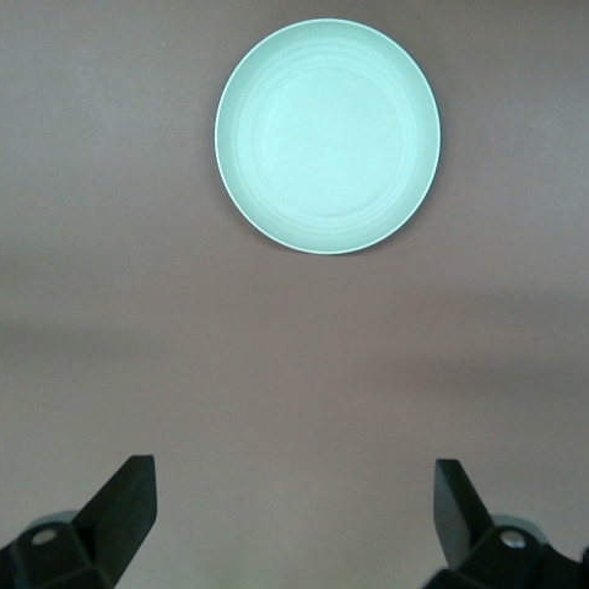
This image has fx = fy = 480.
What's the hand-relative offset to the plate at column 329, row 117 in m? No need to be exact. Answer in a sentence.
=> For the jaws to reach the plate, they need to travel 0.01 m right, 0.21 m up and 0.35 m forward.
